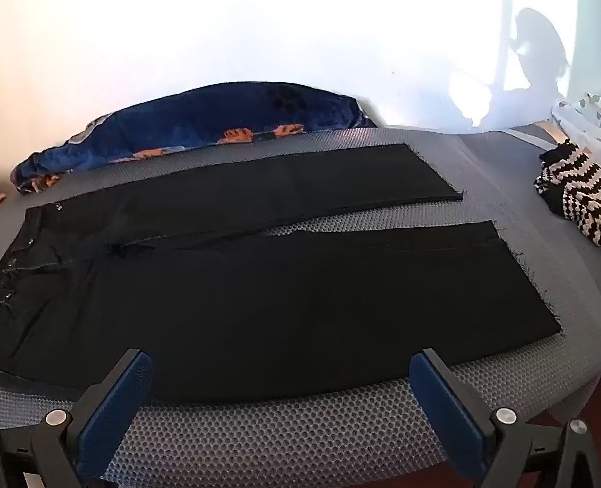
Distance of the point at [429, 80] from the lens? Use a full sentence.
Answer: The z-distance from the camera to the point at [429, 80] is 60.4 centimeters.
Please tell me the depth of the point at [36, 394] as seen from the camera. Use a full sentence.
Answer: Looking through the camera, the point at [36, 394] is about 19.6 centimeters away.
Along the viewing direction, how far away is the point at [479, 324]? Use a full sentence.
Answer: Measured from the camera, the point at [479, 324] is 26.5 centimeters away.
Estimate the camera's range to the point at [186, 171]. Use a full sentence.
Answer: The estimated depth of the point at [186, 171] from the camera is 49.9 centimeters.
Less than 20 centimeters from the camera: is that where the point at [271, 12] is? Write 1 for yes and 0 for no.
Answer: 0
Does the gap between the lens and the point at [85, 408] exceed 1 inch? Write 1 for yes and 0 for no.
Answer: 1
